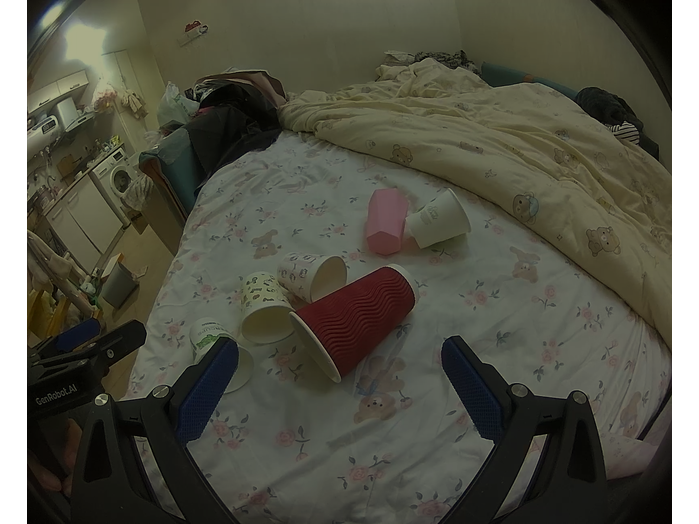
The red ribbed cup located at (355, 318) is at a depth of 0.229 meters.
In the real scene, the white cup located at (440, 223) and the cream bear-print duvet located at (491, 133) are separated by 0.369 meters, point to point.
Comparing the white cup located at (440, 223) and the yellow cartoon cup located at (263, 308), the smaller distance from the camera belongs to the yellow cartoon cup.
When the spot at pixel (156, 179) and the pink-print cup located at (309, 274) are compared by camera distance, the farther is the spot at pixel (156, 179).
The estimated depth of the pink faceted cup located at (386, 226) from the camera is 0.346 meters.
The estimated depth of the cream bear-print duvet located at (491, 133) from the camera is 0.449 meters.
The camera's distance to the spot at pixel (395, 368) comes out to 0.246 meters.
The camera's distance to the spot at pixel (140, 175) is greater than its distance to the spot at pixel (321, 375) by 0.443 meters.
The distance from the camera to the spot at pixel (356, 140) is 0.580 meters.
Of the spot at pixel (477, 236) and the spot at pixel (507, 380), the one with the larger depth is the spot at pixel (477, 236).
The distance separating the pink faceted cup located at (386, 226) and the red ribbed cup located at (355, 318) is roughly 0.166 meters.
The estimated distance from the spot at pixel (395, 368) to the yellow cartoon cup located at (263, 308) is 0.157 meters.
